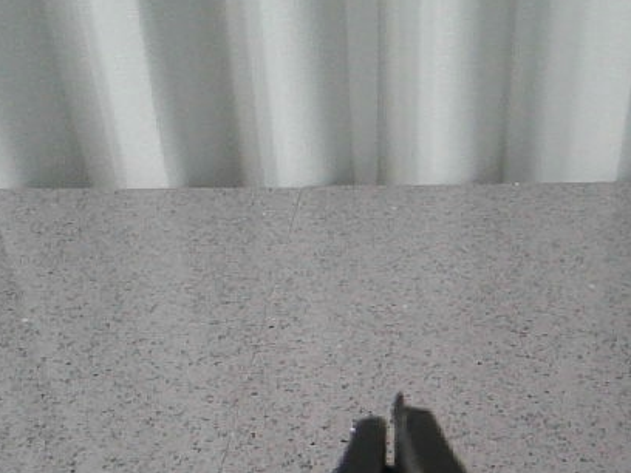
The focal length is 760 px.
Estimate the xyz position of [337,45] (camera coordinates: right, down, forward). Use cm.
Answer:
(1.9, -15.6, 62.9)

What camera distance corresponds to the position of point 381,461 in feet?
0.31

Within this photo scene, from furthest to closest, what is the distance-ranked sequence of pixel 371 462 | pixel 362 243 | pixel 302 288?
pixel 362 243
pixel 302 288
pixel 371 462

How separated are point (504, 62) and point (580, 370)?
30.3cm

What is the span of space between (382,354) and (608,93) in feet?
1.06

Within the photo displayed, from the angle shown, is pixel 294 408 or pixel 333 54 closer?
pixel 294 408

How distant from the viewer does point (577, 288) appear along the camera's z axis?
499 millimetres

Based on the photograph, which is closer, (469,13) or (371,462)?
(371,462)

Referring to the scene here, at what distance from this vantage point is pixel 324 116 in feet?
2.14

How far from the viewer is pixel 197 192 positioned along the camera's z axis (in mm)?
670

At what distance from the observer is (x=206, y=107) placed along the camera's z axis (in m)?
0.67

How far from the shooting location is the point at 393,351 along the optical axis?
17.83 inches

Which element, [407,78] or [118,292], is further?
[407,78]

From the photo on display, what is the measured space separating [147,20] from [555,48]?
32.6 cm

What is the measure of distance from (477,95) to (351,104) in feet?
0.35

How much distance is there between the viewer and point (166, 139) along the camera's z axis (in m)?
0.66

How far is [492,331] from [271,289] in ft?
0.50

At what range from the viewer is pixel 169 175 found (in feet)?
2.21

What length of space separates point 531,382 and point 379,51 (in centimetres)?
32.9

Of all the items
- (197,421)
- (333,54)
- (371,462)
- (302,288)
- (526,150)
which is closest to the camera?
(371,462)

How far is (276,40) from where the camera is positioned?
62.4 centimetres

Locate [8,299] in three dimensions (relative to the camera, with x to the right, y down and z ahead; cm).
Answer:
(-20.5, 4.3, 53.5)

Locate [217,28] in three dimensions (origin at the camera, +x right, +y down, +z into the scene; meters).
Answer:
(-0.080, -0.172, 0.650)
